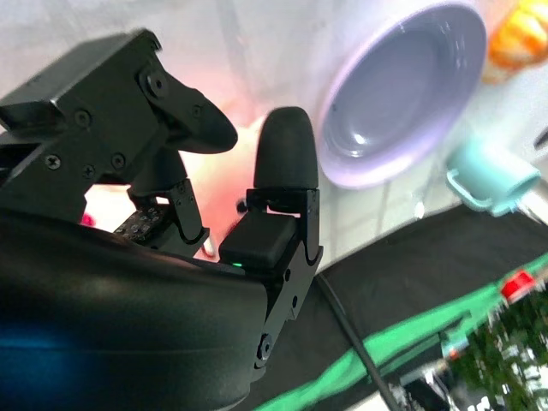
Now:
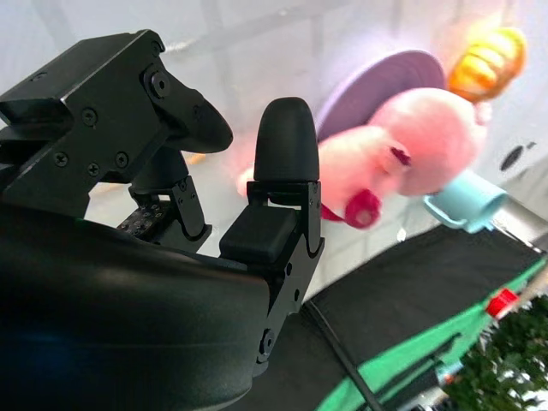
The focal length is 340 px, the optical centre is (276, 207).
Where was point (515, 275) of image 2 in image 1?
[534, 258]
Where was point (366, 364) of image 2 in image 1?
[372, 337]
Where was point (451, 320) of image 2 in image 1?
[462, 299]
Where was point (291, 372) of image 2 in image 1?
[295, 341]
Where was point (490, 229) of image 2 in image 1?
[513, 208]
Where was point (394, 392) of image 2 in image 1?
[397, 365]
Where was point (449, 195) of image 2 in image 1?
[474, 174]
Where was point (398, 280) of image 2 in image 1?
[411, 256]
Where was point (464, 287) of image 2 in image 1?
[479, 267]
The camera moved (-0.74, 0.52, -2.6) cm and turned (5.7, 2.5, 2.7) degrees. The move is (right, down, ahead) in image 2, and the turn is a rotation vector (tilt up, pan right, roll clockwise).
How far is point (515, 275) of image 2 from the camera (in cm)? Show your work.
Same point in image 1: (534, 258)
Lens distortion: small
Corrected for the turn = (534, 258) rotated by (-5.7, -2.5, -2.7) degrees = (519, 279)
Parallax in x = 519 - 515 = 4 px, too small to triangulate
Depth ~ 96.0 cm
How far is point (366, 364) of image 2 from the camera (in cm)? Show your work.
Same point in image 1: (372, 337)
Lens distortion: small
Corrected for the turn = (372, 337) rotated by (-5.7, -2.5, -2.7) degrees = (367, 371)
Parallax in y = 371 - 364 = 7 px, too small to triangulate
Depth ~ 78.1 cm
